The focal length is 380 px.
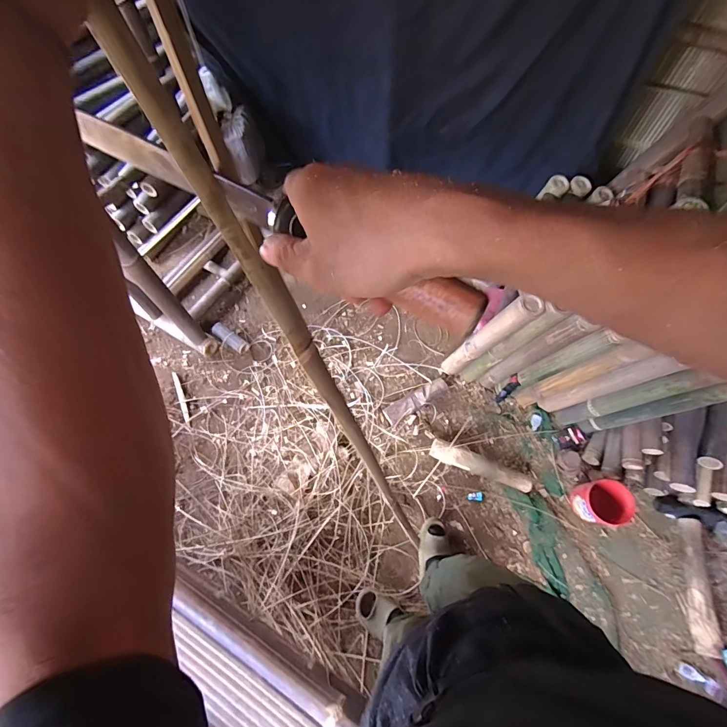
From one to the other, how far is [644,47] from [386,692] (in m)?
1.558

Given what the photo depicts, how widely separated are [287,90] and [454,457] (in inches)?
70.14

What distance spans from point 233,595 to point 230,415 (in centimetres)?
62.8

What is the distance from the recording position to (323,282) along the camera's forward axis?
199 millimetres

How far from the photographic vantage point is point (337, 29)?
1.513m

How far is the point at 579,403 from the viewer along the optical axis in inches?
51.94

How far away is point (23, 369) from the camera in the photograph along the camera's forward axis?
124 mm

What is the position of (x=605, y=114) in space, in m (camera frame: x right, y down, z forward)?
(0.758, -0.779, 1.181)

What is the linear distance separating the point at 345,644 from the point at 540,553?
2.281 feet

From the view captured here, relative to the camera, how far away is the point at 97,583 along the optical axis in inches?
5.80

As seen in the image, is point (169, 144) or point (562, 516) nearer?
point (169, 144)

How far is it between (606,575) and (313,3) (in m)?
2.340

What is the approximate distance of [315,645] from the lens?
3.788 feet

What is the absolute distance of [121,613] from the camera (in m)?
0.153

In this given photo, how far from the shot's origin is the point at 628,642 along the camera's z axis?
115.5 centimetres

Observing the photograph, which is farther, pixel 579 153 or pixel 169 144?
pixel 579 153

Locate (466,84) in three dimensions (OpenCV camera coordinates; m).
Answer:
(0.405, -1.101, 1.488)

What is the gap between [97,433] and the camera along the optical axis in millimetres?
140

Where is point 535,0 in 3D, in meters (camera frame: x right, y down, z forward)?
(0.540, -1.142, 1.188)

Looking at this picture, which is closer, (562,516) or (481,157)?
(562,516)

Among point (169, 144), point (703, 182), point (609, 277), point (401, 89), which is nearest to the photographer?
point (609, 277)

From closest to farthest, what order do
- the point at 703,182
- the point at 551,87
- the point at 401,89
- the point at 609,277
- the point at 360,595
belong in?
1. the point at 609,277
2. the point at 703,182
3. the point at 360,595
4. the point at 551,87
5. the point at 401,89

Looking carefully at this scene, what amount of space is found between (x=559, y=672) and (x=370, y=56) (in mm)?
1954
